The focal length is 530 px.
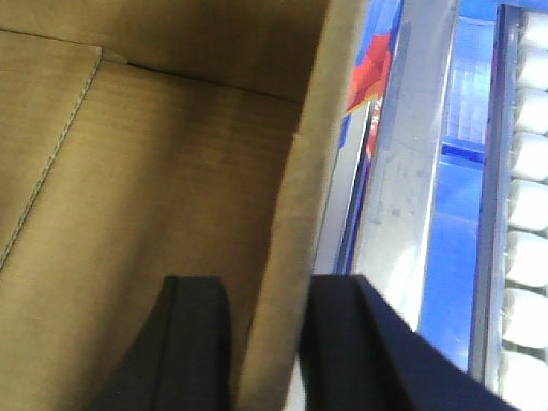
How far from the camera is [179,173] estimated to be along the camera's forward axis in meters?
0.29

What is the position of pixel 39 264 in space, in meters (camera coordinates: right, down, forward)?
(-0.120, 0.030, 0.271)

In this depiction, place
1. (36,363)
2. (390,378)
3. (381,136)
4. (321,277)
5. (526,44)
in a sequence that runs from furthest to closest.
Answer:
(526,44), (381,136), (36,363), (321,277), (390,378)

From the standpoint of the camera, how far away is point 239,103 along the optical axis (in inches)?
12.07

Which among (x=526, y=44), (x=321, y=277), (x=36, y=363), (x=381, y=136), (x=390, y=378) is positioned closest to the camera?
(x=390, y=378)

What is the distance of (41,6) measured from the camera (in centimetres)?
29.0

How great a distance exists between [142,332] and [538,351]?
277 millimetres

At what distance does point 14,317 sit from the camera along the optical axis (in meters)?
0.26

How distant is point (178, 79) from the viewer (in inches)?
12.34

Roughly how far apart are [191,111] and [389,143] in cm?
11.9

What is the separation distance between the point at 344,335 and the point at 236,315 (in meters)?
0.17

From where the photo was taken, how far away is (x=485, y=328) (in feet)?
1.03

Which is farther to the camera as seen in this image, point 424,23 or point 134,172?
point 424,23

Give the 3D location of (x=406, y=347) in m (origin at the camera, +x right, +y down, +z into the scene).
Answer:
(0.020, 0.021, 0.083)

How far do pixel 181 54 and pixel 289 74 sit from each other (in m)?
0.06

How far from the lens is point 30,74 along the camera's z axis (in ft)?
1.02

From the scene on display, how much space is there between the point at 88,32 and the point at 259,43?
0.358 ft

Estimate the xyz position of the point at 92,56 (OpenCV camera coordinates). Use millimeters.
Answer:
(-110, -91, 315)

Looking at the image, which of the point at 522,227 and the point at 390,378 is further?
the point at 522,227

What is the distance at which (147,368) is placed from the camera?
81 millimetres

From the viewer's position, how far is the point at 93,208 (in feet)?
0.93

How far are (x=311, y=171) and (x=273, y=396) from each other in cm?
3.9
